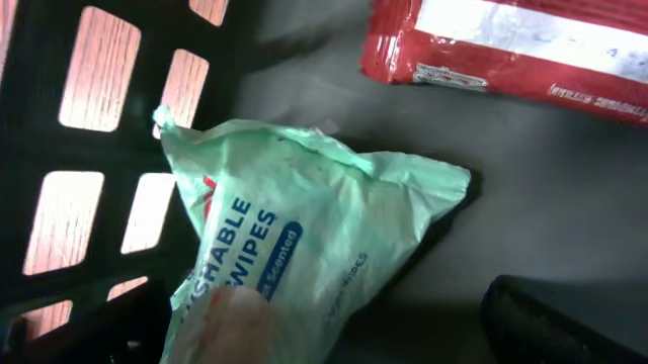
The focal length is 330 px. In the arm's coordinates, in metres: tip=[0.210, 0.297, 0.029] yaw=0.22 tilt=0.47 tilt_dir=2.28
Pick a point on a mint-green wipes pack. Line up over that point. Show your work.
Mint-green wipes pack: pixel (304, 243)
Spot straight below the gripper: (324, 298)
Gap right in the image ≈ 0.001 m
Gap up in the image ≈ 0.021 m
Image right, in the arm's axes = (cos(yaw), sin(yaw)) = (cos(0.22), sin(0.22)) = (0.976, 0.218)
Image up, in the arm's axes = (-sin(yaw), cos(yaw)) = (-0.218, 0.976)
Move = gap right * image right + gap up * image up = 0.001 * (0.976, 0.218) + 0.021 * (-0.218, 0.976) = (-0.004, 0.021) m
Goal = tip + move = (0.210, 0.297) + (-0.004, 0.021) = (0.206, 0.318) m
Length of the move = sqrt((-0.004)^2 + 0.021^2) = 0.021 m
Lined up before moving (within 0.02 m)? 0.021 >= 0.02, so no
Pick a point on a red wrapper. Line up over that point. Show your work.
Red wrapper: pixel (506, 46)
Spot straight below the gripper: (324, 298)
Gap right in the image ≈ 0.045 m
Gap up in the image ≈ 0.068 m
Image right, in the arm's axes = (cos(yaw), sin(yaw)) = (cos(0.22), sin(0.22)) = (0.976, 0.218)
Image up, in the arm's axes = (-sin(yaw), cos(yaw)) = (-0.218, 0.976)
Move = gap right * image right + gap up * image up = 0.045 * (0.976, 0.218) + 0.068 * (-0.218, 0.976) = (0.029, 0.076) m
Goal = tip + move = (0.210, 0.297) + (0.029, 0.076) = (0.239, 0.373) m
Length of the move = sqrt(0.029^2 + 0.076^2) = 0.081 m
Lined up before moving (within 0.02 m)? 0.081 >= 0.02, so no
